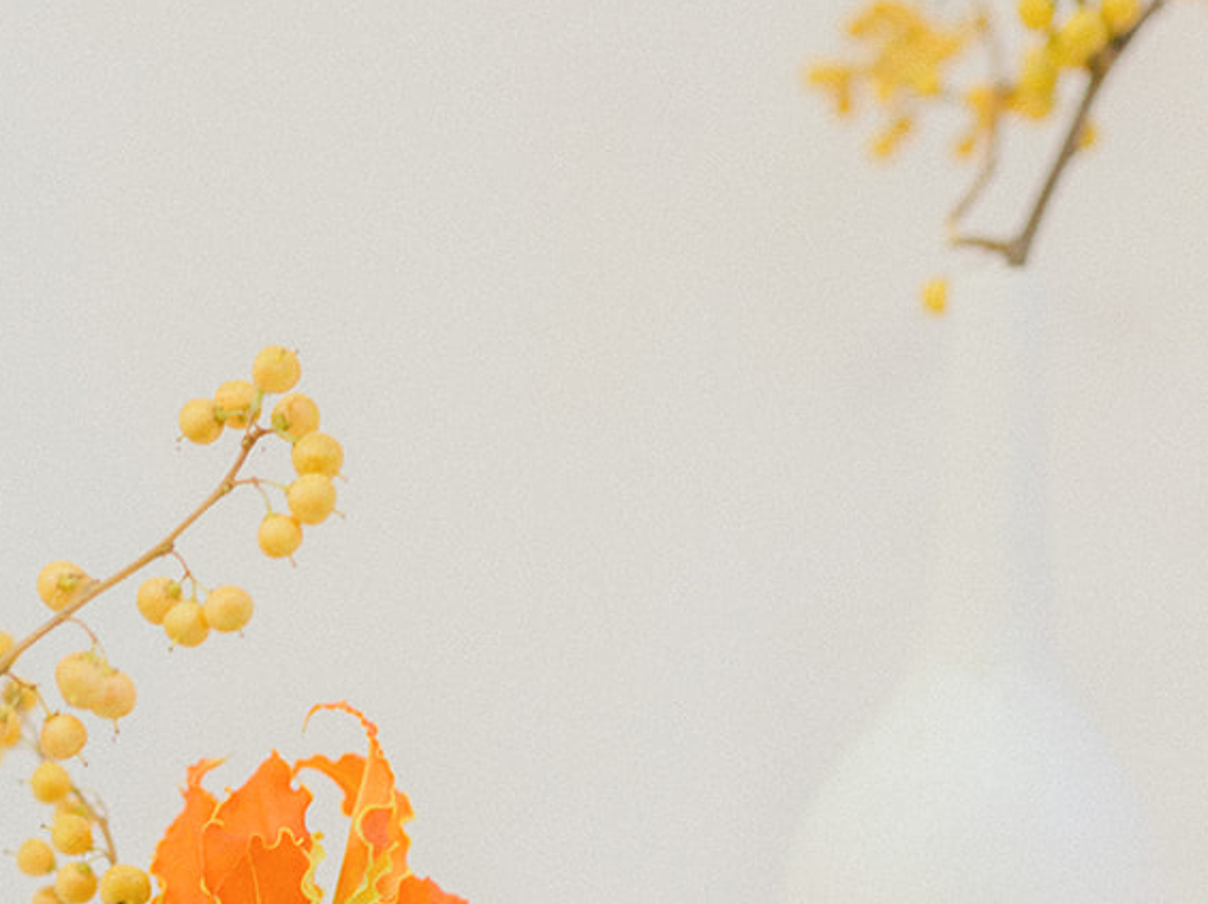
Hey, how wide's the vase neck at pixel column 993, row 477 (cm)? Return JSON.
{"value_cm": 1.9}
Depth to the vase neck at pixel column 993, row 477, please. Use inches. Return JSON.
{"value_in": 30.0}
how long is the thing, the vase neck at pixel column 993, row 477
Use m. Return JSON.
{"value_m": 0.078}
